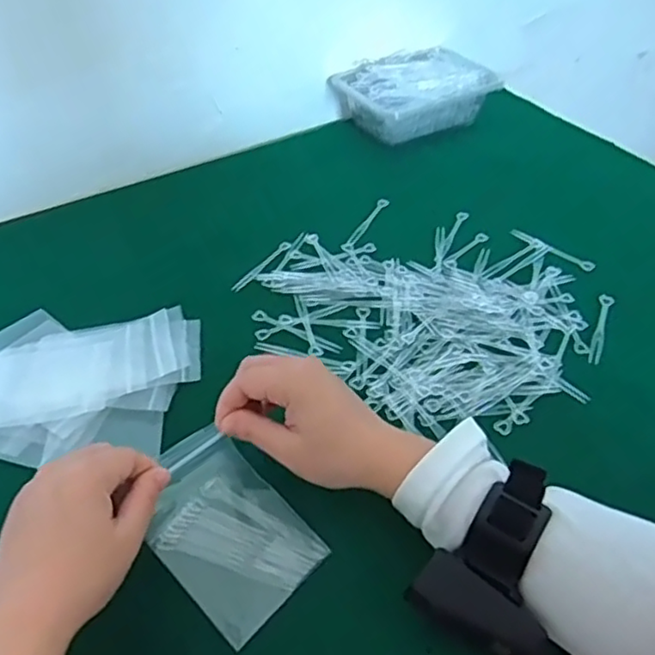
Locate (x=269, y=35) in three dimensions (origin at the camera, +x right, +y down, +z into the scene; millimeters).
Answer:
(-78, -391, 865)

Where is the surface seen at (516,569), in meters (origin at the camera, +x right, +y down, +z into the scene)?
(0.105, 0.134, 0.363)

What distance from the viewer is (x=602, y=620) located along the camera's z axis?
350mm

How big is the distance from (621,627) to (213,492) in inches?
9.58

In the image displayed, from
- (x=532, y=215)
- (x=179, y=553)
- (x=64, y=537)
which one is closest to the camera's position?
(x=64, y=537)

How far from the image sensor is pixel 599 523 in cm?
37.0

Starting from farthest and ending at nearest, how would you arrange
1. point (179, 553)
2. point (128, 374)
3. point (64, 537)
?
point (128, 374) → point (179, 553) → point (64, 537)

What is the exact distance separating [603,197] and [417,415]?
1.206 feet

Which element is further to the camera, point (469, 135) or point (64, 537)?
point (469, 135)

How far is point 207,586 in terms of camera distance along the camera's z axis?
38.1 centimetres

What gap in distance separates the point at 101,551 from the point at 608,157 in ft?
2.150

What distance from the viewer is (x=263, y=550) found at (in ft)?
1.307

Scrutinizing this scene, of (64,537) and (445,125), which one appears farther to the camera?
(445,125)

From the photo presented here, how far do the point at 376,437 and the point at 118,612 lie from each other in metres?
0.219

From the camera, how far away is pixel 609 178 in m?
0.705

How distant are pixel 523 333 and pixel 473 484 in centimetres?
19.4

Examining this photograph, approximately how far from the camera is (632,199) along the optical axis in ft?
2.260

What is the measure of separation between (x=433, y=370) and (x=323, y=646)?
22.2cm

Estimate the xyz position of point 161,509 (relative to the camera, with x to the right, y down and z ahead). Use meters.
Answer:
(-0.103, 0.112, 0.399)

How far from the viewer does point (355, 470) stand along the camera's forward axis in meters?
0.396

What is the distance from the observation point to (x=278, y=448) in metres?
0.401

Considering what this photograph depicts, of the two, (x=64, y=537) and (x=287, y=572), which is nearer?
(x=64, y=537)

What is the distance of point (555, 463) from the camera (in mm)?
463
